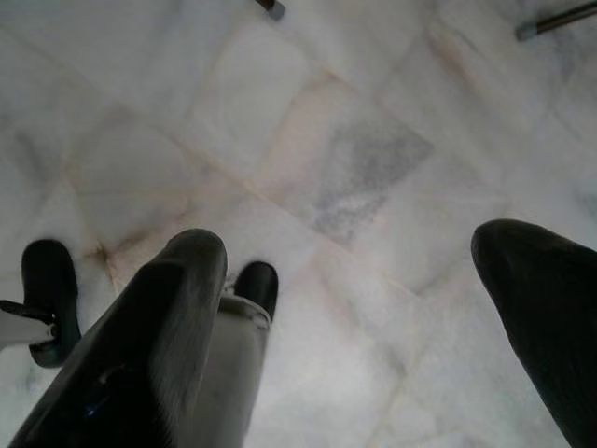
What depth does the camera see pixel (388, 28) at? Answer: 67.8 cm
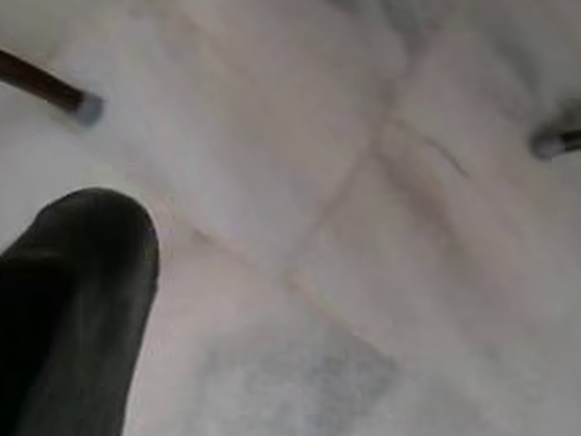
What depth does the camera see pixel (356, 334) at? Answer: 72.9 cm
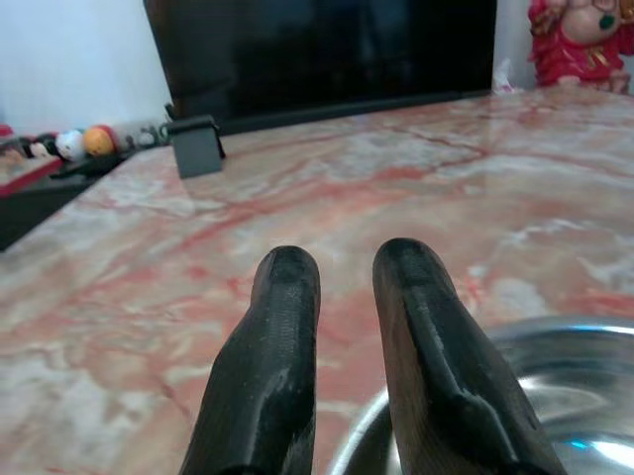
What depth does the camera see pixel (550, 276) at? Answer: 26.9 cm
